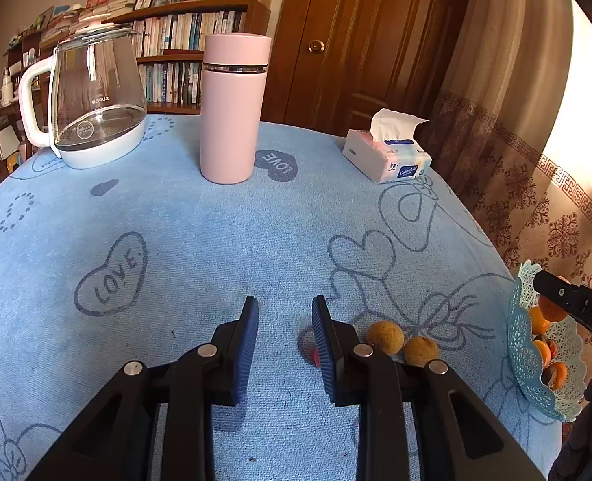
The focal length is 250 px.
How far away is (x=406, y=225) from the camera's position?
0.281 metres

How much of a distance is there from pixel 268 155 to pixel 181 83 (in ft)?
3.245

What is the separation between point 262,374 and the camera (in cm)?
13.9

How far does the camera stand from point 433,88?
2.957ft

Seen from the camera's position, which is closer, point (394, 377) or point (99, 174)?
point (394, 377)

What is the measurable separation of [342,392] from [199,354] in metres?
0.046

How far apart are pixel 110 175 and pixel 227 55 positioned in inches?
7.49

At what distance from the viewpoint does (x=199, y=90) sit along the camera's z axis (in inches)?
36.84

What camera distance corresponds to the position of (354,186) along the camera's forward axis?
0.315 metres

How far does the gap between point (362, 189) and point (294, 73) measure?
99.5cm

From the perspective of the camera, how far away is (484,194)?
2.388 ft

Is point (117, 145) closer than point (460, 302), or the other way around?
point (460, 302)

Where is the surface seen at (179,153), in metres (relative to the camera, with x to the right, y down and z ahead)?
(-0.151, -0.115, 0.289)

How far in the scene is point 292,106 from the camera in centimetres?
110.7

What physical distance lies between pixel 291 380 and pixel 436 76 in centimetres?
131.0

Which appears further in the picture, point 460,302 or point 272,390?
point 460,302

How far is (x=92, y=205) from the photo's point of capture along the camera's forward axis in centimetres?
19.0

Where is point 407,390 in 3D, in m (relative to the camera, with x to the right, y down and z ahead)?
(0.036, 0.047, 0.064)

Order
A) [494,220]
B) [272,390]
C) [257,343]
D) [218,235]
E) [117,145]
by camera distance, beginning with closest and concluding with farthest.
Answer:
[272,390]
[257,343]
[218,235]
[117,145]
[494,220]

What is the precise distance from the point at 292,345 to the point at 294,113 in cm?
119.7

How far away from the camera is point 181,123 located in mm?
347

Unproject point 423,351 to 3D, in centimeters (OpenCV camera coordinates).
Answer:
(9.2, 7.9, 15.0)

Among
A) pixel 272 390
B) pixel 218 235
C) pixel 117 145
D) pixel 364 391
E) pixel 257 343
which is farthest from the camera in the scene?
pixel 117 145
